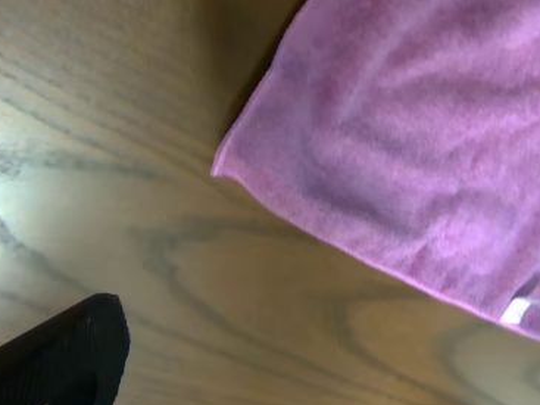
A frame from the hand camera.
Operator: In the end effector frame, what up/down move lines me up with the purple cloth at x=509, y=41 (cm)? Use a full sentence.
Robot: Relative to where the jaws point in the wrist view, the purple cloth is 0.3 centimeters up.
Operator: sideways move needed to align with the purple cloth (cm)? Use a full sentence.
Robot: In the left-right direction, the purple cloth is displaced from the claw by 10.4 centimeters right.
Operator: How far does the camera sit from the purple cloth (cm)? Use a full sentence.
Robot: Measured from the camera, the purple cloth is 28.4 centimeters away.
